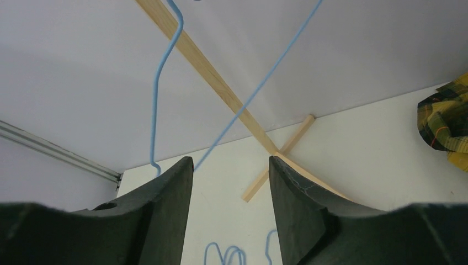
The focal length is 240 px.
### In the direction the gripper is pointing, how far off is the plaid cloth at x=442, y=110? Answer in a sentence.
It's 20.1 cm.

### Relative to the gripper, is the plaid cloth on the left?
no

